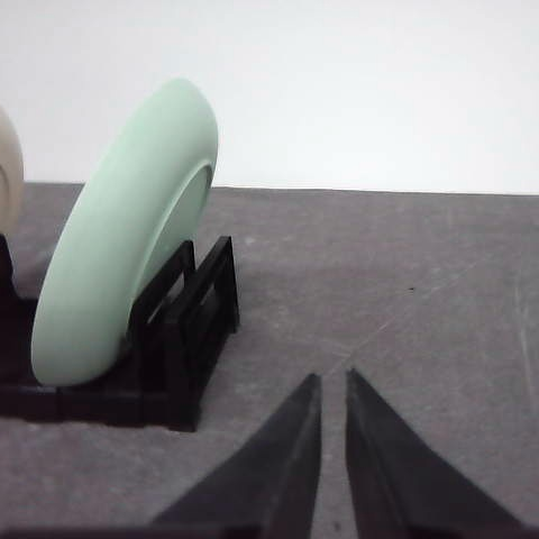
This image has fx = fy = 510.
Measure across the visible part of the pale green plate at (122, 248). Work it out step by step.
Real size ≈ 17.7 cm
Edge pixels: (35, 376), (208, 102)
Apparent size = √((208 − 35)² + (376 − 102)²) = 324 px
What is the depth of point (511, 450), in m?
0.294
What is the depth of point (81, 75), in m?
0.681
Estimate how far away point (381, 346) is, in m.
0.385
